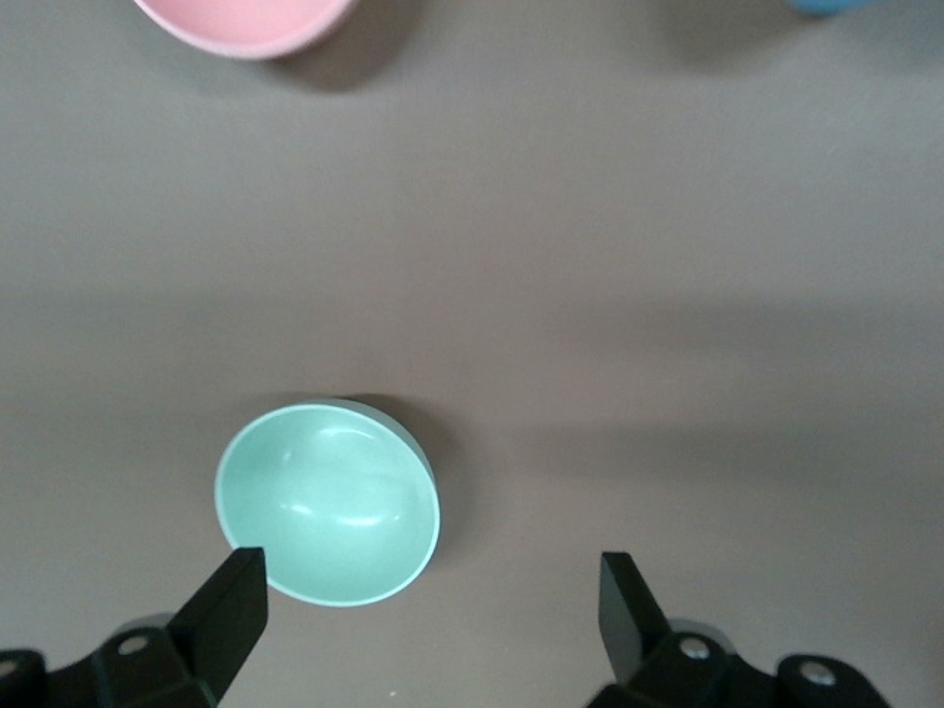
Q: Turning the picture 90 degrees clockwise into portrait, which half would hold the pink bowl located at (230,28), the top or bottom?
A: top
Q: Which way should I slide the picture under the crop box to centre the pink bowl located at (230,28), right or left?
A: right
